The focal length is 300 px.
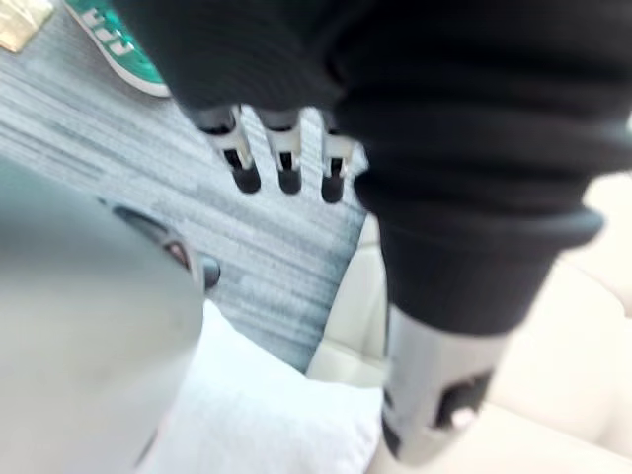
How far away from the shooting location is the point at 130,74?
0.497 metres

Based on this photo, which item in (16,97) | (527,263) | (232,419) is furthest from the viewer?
(16,97)

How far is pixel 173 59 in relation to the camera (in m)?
0.068

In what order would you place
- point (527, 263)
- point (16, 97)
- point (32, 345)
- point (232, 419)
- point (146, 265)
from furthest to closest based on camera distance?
point (16, 97)
point (232, 419)
point (146, 265)
point (32, 345)
point (527, 263)

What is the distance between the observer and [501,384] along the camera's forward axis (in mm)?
289

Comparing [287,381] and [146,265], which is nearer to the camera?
[146,265]

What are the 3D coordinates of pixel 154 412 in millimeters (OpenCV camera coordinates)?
(-101, 99, 177)

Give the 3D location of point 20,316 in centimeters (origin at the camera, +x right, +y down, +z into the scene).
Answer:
(-10.7, 2.5, 10.3)

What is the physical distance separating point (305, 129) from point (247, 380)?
0.491 meters

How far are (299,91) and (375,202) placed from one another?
3.3 centimetres

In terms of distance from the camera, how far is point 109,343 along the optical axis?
0.135 metres

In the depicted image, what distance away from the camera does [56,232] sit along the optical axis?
11.8 cm

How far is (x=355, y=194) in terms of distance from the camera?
0.066m

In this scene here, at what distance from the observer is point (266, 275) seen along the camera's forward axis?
58.0 centimetres

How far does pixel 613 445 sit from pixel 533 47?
53.1 cm

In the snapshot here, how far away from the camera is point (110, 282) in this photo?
13.5 cm

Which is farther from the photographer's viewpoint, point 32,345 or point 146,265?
point 146,265

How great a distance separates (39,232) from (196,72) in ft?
0.311

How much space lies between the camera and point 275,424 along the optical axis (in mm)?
292

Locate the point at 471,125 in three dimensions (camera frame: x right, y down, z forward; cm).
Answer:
(2.3, -1.9, 4.7)

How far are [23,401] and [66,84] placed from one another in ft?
1.887

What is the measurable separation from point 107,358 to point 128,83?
55.1cm

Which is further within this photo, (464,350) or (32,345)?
(32,345)
